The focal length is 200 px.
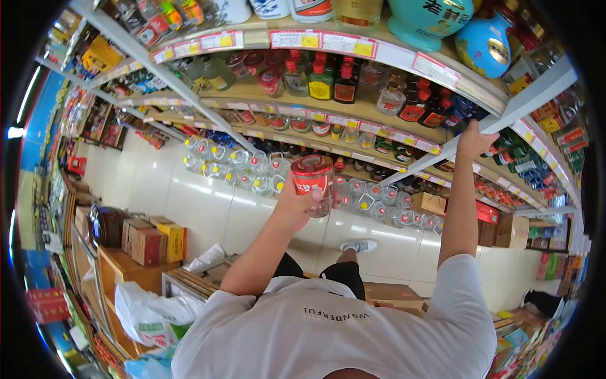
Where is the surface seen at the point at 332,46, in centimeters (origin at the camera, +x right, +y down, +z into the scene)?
(5.1, -24.1, 25.5)

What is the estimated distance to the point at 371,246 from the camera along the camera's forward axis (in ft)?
4.396

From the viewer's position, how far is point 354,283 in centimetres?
73.4

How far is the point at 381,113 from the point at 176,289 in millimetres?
1162

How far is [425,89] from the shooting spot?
357 mm

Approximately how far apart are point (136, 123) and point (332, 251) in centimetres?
202.4

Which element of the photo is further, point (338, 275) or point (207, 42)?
point (338, 275)

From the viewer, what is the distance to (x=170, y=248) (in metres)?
1.386

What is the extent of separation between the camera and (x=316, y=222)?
1412 millimetres

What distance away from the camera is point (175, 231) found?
4.690 feet

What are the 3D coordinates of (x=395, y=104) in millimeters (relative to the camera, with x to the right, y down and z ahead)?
(252, -231, 442)

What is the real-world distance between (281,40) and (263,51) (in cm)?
28.8

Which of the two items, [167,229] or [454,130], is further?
[167,229]

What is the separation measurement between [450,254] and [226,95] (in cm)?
78.1

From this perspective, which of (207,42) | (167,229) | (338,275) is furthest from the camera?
(167,229)

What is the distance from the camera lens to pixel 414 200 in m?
1.207

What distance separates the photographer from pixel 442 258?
331mm

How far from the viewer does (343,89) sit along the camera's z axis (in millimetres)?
457

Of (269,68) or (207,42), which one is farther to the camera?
(269,68)

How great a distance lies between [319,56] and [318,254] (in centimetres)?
132.2

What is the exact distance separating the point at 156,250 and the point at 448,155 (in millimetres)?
1932

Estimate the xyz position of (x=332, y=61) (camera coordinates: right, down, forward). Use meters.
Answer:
(0.082, -0.344, 0.427)

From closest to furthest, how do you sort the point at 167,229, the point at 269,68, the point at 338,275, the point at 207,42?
the point at 207,42 < the point at 269,68 < the point at 338,275 < the point at 167,229
